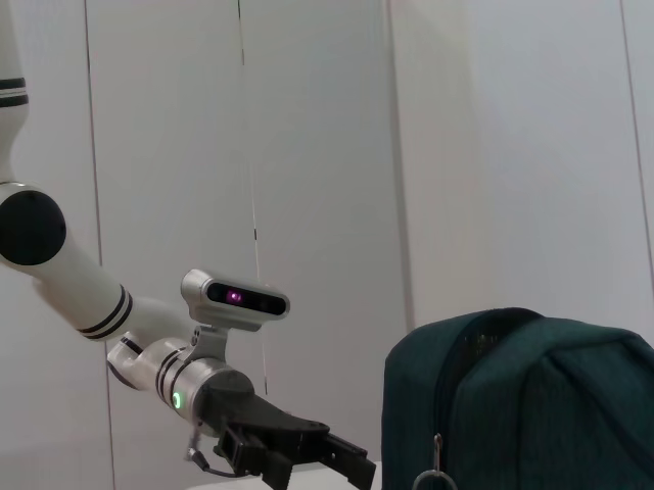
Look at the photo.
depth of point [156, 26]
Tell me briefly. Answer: About 5.0 ft.
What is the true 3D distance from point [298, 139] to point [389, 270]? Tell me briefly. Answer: It comes to 1.3 ft.
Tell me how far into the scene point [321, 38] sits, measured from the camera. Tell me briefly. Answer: Somewhere near 5.1 ft.
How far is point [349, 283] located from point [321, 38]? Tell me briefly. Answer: Roughly 2.0 ft in a straight line.
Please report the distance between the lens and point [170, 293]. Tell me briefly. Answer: Somewhere near 4.9 ft.
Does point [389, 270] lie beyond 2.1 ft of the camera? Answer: Yes.
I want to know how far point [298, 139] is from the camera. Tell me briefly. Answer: Around 5.0 ft.
